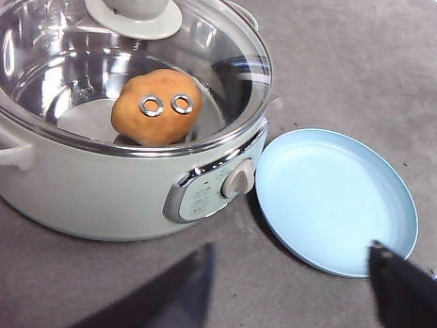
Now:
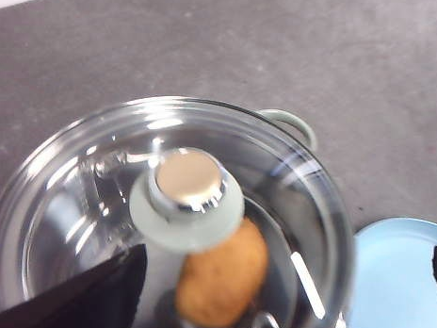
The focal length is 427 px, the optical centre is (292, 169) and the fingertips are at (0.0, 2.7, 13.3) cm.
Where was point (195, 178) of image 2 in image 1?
out of view
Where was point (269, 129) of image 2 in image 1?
[219, 8]
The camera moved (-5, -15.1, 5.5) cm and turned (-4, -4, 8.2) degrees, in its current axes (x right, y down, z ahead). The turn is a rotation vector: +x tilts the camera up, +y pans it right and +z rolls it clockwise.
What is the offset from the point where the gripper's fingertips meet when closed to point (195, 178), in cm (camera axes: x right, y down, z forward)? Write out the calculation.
In image 1: out of view, so can't triangulate
Estimated depth ≈ 26.3 cm
Right of the camera = (x - centre x) · depth / focal length = (195 - 292) · 26.3 / 427 = -6.0 cm
Down from the camera = (y - centre y) · depth / focal length = (178 - 169) · 26.3 / 427 = 0.6 cm
From the fingertips = (right, down, depth) - fingertips = (-6.0, 0.6, 26.3) - (0.0, 2.7, 13.3) = (-6.0, -2.1, 13.0) cm
Between the fingers? no
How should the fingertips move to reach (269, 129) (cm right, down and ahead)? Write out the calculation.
In image 1: (219, 8)
Lens distortion: small
Without the rotation = (219, 8) rotated by (4, 4, -8.2) degrees = (223, -15)
Parallax in y = -15 - 129 = -144 px
Pixels from centre = -15 - 169 = -184 px
Depth = (focal length · move down - pixels from centre · move ahead) / parallax = (427 · (-15.1) - (-184) · 5.5) / (-144) = (-6447.7 - (-1012)) / (-144) = -5435.7 / (-144) = 37.7 cm
Right of the camera = (x - centre x) · depth / focal length = (269 - 292) · 37.7 / 427 = -2.0 cm
Down from the camera = (y - centre y) · depth / focal length = (129 - 169) · 37.7 / 427 = -3.5 cm
From the fingertips = (right, down, depth) - fingertips = (-2.0, -3.5, 37.7) - (0.0, 2.7, 13.3) = (-2.0, -6.2, 24.4) cm
Between the fingers? no
